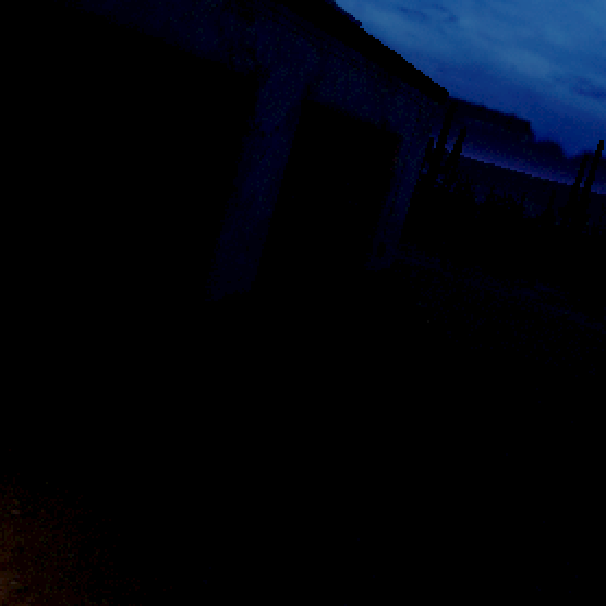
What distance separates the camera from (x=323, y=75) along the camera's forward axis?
8.14m

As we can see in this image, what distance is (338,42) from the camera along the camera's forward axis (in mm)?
8178

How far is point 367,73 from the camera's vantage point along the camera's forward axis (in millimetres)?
9090

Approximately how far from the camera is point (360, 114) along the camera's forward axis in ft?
30.9

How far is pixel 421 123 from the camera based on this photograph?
38.4ft

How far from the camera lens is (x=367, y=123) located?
9.72 m

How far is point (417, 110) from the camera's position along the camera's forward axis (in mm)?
11296

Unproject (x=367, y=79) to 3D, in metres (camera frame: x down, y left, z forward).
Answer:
(-3.06, -0.96, 9.21)

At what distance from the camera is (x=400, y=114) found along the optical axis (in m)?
10.7

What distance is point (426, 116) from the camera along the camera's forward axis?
11783 millimetres
